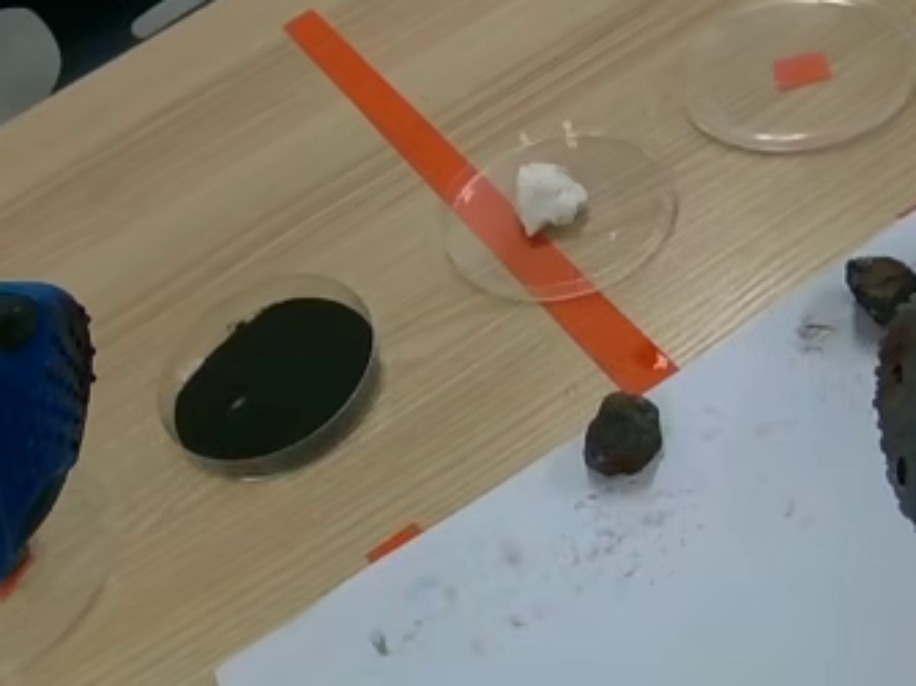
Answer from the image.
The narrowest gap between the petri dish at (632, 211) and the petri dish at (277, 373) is 0.039 m.
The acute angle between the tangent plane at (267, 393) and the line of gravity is 87 deg.
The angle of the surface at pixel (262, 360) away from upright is 88 deg.
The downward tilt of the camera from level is 48 deg.
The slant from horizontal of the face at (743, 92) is 0 deg.
